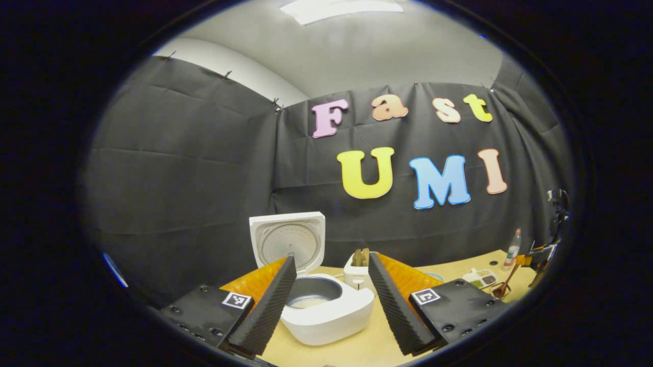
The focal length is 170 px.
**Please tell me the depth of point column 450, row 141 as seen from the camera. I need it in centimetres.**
74 centimetres.

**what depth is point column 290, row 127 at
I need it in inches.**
50 inches.

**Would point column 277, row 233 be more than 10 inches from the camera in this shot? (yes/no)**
Yes.

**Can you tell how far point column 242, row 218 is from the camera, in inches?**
36 inches.

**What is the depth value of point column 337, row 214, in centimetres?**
98 centimetres.

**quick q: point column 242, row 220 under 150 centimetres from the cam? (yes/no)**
Yes.

